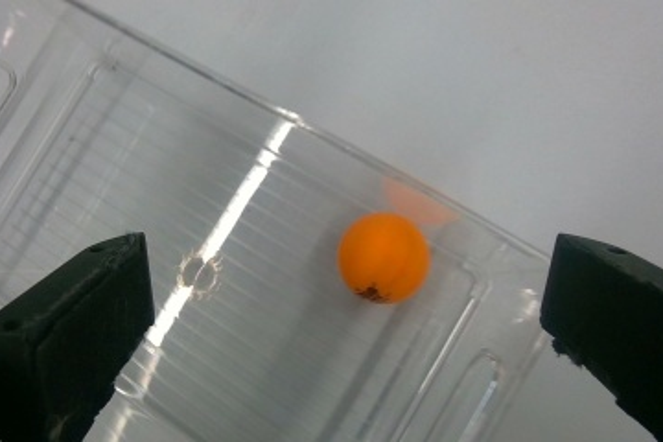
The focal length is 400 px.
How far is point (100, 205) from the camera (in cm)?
23.4
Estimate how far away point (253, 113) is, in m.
0.227
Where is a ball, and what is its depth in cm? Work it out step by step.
Position in the image: (383, 256)
Opposite edges: (339, 244), (428, 267)
Size in pixels = sqrt((428 - 339)^2 + (267 - 244)^2) = 92 px
Actual size ≈ 3.9 cm
Distance from the camera = focal length * actual size / size in pixels = 400 * 3.9 / 92 = 17.0 cm
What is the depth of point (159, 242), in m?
0.226
